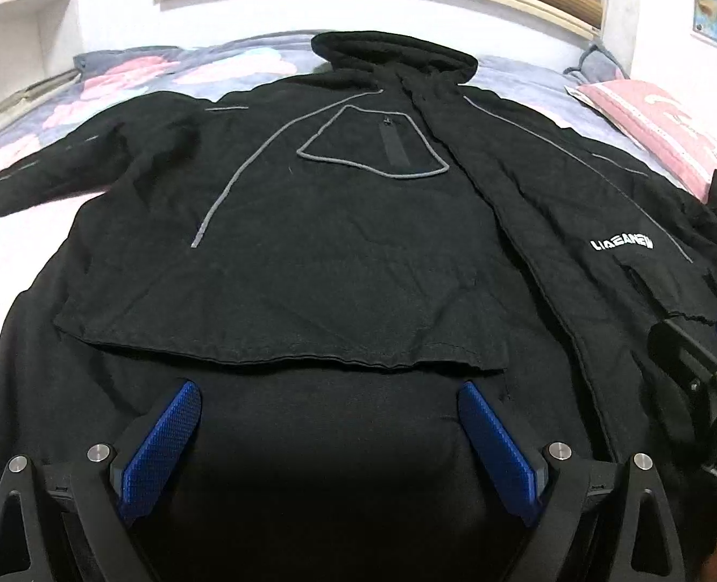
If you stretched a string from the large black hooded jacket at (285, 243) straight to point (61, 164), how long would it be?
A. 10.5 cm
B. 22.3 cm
B.
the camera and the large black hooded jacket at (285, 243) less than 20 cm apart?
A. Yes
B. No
A.
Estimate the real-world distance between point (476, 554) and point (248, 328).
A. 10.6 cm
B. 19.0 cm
A.
